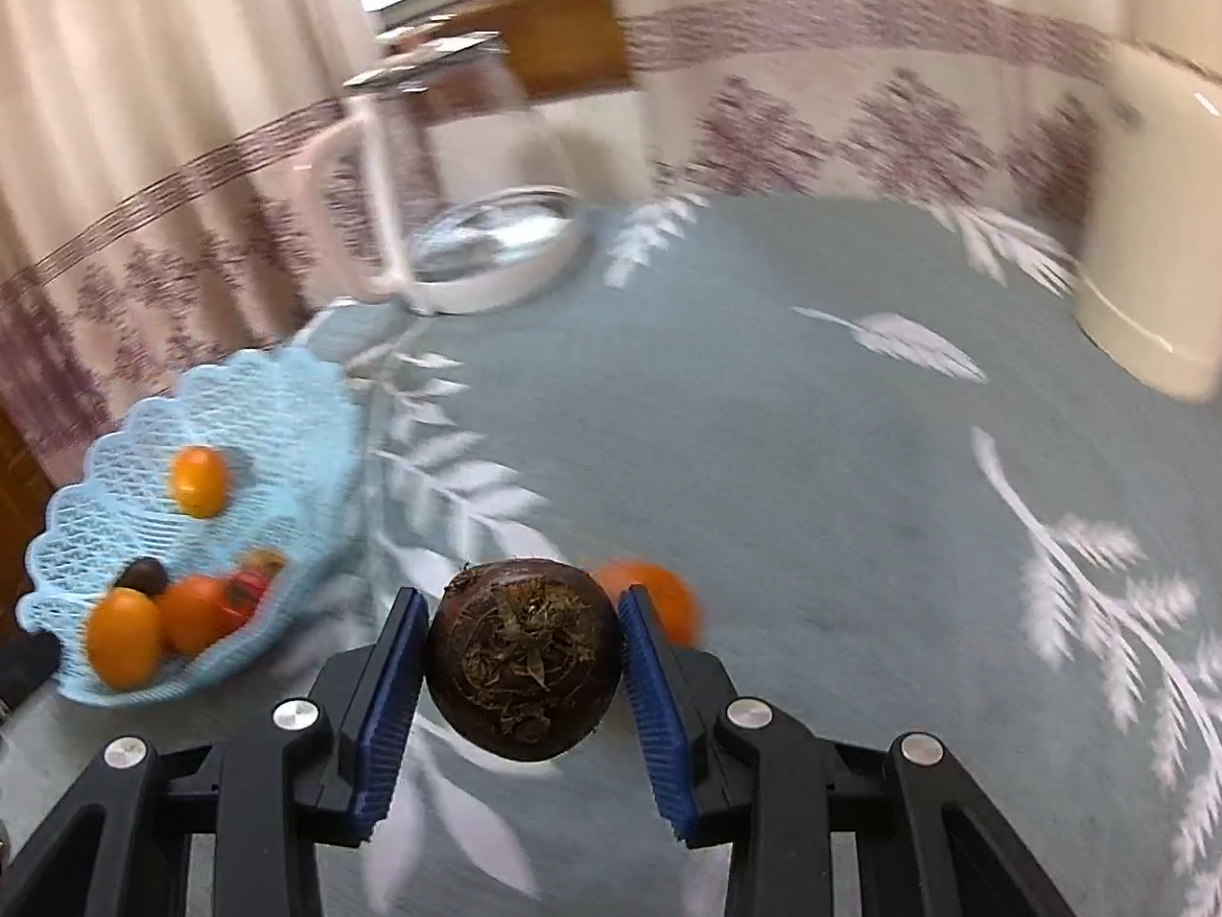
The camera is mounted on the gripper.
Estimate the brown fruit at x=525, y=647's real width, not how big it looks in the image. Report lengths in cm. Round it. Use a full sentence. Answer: Measured across, the brown fruit at x=525, y=647 comes to 4 centimetres.
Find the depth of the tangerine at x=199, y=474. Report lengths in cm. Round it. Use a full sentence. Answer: Looking through the camera, the tangerine at x=199, y=474 is about 29 centimetres away.
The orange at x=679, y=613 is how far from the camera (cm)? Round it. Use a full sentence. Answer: The distance from the camera to the orange at x=679, y=613 is 17 centimetres.
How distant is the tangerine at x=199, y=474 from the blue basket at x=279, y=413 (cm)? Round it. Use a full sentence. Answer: Going straight from the blue basket at x=279, y=413 to the tangerine at x=199, y=474 covers 6 centimetres.
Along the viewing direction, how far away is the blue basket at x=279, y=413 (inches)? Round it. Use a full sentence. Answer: Relative to the camera, the blue basket at x=279, y=413 sits at a depth of 12 inches.
